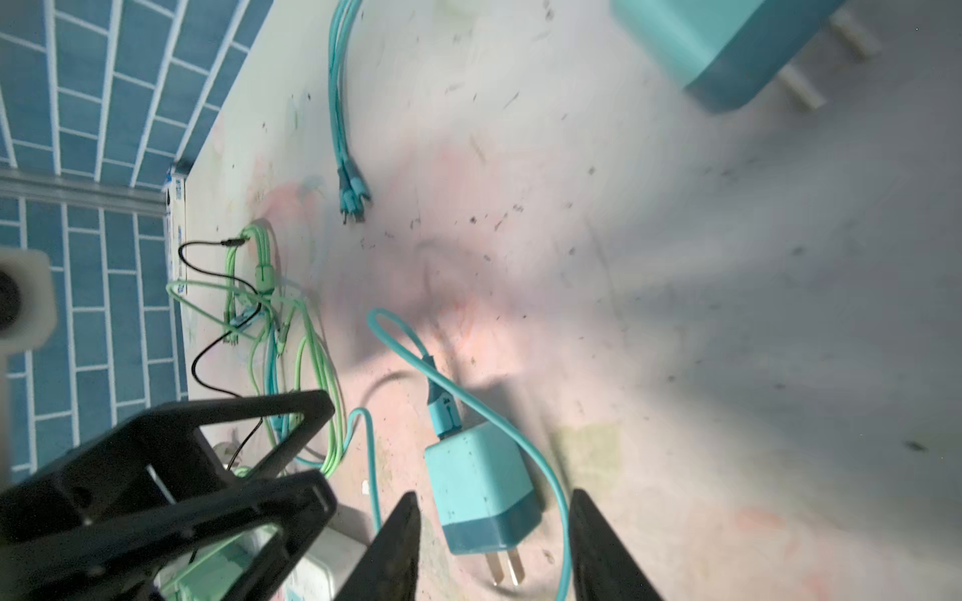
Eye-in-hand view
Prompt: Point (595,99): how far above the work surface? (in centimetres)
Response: about 0.0 cm

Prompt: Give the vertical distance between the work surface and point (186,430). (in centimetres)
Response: about 9.8 cm

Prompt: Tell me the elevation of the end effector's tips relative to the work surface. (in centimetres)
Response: about 5.8 cm

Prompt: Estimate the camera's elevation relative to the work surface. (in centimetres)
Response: about 12.9 cm

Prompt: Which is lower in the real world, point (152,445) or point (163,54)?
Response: point (163,54)

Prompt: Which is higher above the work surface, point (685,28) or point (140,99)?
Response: point (140,99)

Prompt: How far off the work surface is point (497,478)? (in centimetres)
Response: about 2.4 cm

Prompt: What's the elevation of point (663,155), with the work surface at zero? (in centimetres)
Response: about 0.0 cm

